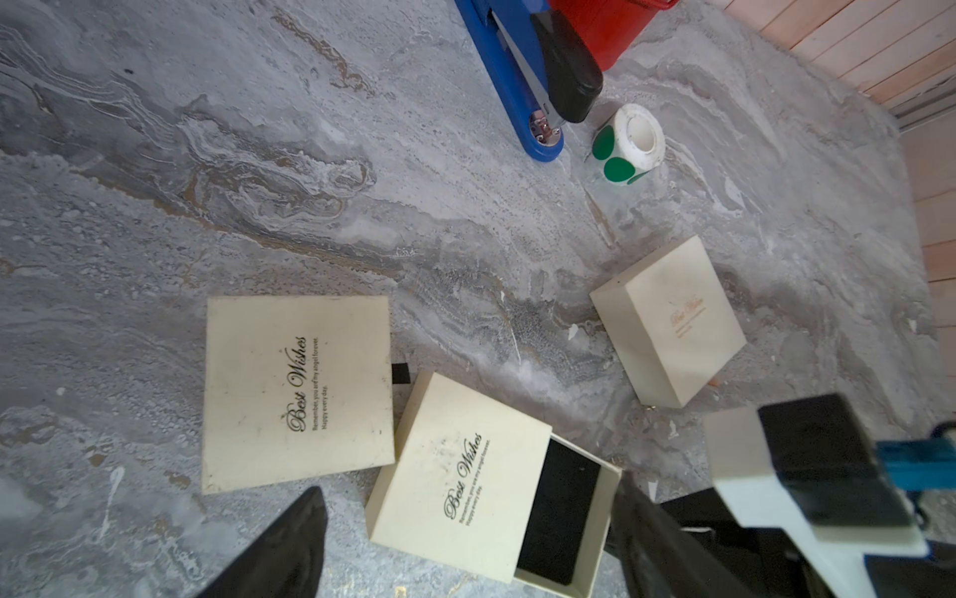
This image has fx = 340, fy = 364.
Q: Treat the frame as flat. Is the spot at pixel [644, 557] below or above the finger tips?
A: below
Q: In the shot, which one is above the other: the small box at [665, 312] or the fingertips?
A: the small box at [665, 312]
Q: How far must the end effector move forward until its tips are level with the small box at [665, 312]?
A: 149 mm
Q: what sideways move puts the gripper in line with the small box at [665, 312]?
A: 140 mm right
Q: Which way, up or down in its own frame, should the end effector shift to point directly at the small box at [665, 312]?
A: down
